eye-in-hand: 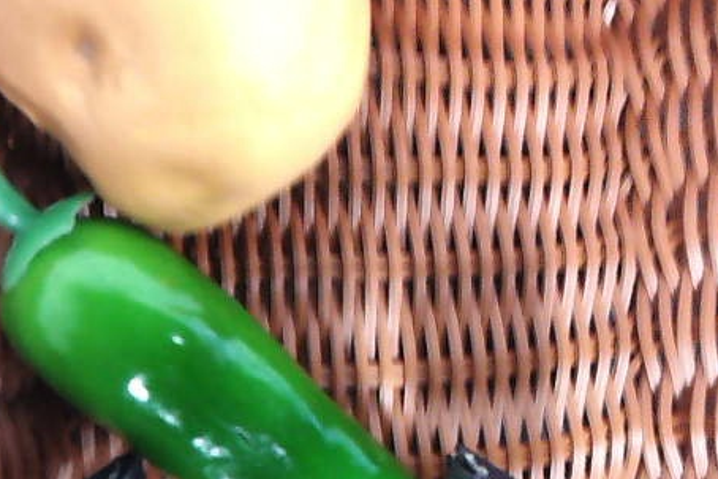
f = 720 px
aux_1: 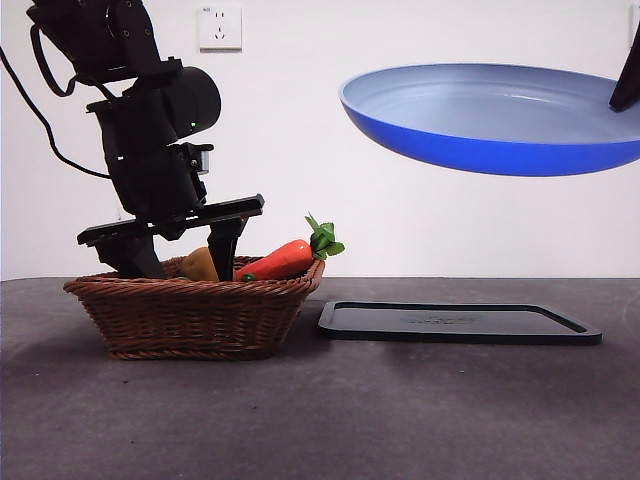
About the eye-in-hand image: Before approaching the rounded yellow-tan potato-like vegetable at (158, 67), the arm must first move 1 inch left and 3 inches up.
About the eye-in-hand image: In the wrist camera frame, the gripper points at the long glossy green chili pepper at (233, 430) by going up.
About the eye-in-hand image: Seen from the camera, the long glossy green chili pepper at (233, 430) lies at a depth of 5 inches.
